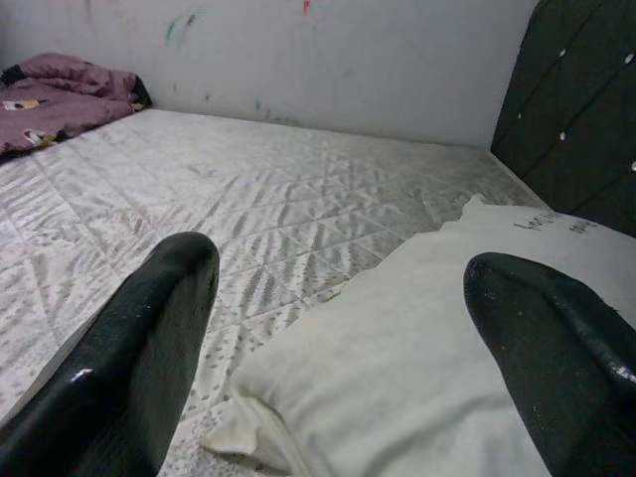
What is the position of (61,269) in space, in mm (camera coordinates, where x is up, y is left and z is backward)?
(-49, 376, -584)

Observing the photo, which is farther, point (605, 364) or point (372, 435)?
point (372, 435)

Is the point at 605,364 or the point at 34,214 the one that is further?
the point at 34,214

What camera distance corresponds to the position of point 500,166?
1.266m

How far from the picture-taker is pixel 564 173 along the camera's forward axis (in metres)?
0.955

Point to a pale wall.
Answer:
[328,61]

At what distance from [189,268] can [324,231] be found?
69.0 cm

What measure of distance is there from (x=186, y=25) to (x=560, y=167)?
48.54 inches

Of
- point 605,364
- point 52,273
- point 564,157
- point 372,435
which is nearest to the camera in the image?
point 605,364

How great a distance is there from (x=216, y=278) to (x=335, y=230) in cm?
68.0

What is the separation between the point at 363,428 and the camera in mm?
280

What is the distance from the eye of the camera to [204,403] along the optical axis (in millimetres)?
414

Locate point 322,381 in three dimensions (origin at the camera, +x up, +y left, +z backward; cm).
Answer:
(-11.3, -0.2, -31.5)

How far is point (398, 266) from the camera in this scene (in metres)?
0.428

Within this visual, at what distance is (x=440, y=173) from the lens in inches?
45.75

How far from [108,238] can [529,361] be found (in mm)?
709

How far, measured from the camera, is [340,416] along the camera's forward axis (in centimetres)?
29.4

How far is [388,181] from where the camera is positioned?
105.9 cm
